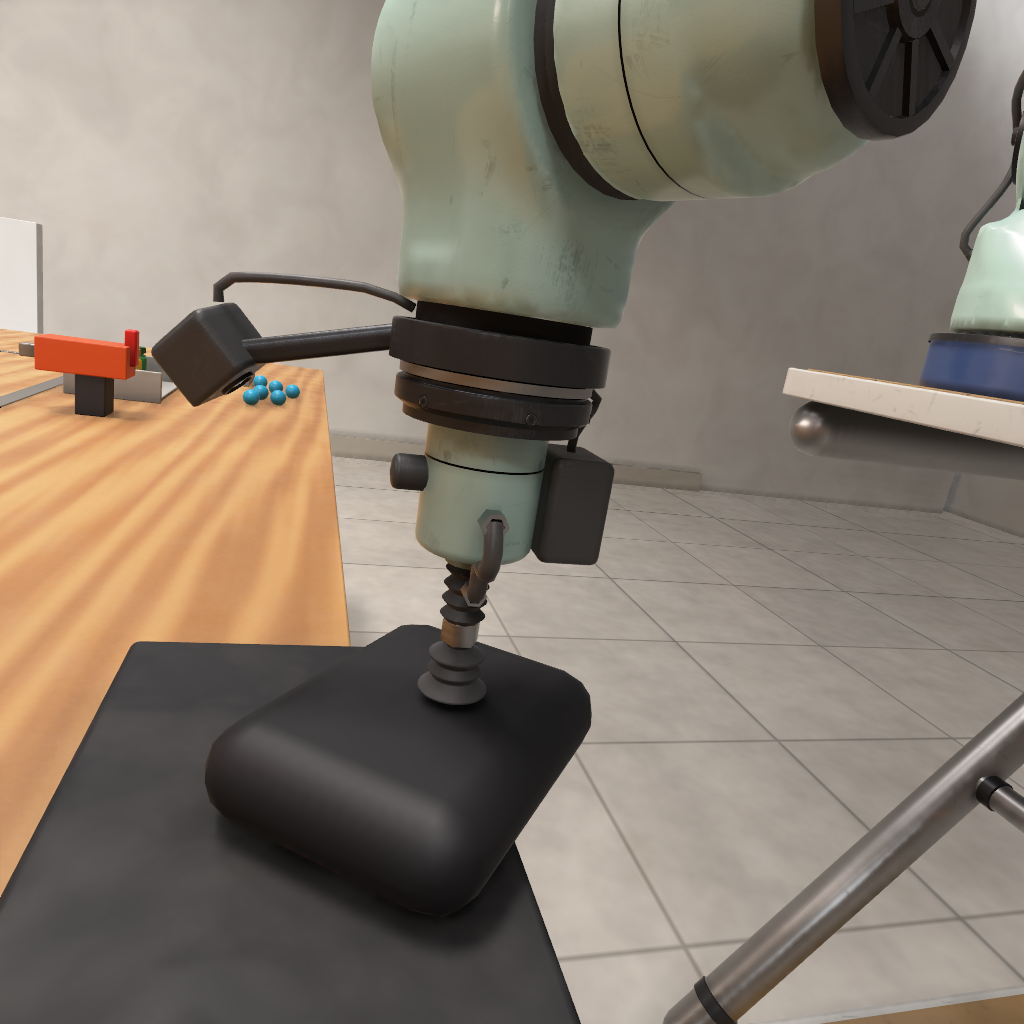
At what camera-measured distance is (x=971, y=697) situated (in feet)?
8.008

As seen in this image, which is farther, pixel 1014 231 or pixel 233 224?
pixel 233 224

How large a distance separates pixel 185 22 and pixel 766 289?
150.55 inches

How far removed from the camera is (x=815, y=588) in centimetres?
338.7

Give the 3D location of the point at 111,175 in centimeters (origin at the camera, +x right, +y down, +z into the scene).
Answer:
(-215.0, -180.6, 390.4)

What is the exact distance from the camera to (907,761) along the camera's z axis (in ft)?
6.430

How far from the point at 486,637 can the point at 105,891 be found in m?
2.133

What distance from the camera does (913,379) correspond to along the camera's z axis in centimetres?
555.8

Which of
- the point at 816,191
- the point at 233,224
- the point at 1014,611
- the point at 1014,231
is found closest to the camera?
the point at 1014,231

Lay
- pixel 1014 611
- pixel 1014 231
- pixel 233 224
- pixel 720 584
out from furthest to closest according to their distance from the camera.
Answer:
1. pixel 233 224
2. pixel 1014 611
3. pixel 720 584
4. pixel 1014 231

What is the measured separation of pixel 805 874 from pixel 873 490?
4944mm

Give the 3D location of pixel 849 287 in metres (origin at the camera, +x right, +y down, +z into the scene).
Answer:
(2.414, -1.606, 5.201)

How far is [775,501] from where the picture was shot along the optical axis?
211.90 inches

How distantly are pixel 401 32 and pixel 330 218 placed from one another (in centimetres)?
445.0

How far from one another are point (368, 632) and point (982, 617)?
2.839m

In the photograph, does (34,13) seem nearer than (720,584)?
No

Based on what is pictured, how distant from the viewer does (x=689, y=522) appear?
429.8 cm

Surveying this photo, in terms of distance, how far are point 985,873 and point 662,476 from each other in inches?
148.63

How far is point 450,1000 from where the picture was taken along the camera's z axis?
0.186m

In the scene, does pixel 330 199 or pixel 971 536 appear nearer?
pixel 330 199

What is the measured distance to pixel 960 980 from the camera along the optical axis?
1.256 metres

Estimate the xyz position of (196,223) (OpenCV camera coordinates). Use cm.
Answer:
(-176.4, -161.3, 406.7)

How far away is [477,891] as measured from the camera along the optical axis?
0.207m
